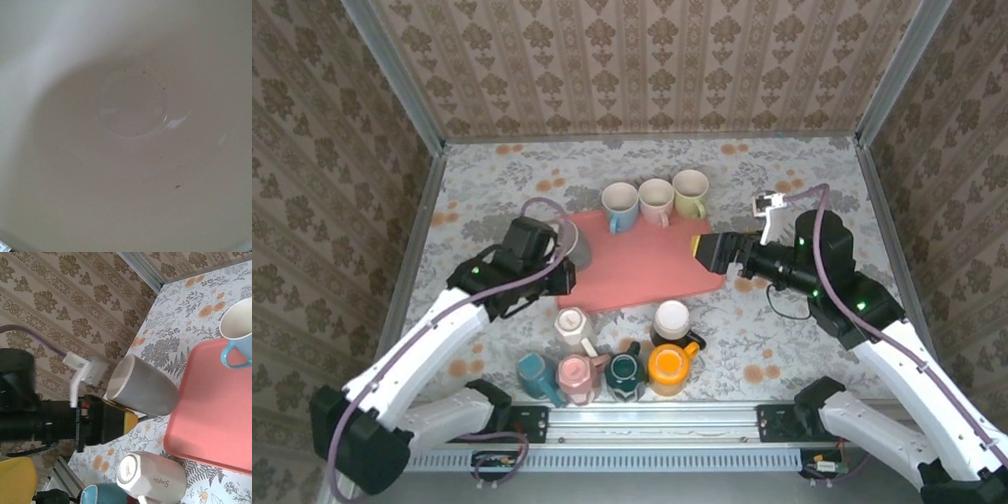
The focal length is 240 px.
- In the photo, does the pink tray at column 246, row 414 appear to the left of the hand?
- no
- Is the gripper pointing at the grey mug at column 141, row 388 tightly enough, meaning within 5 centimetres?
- no
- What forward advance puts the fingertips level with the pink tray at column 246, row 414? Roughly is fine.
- about 27 centimetres
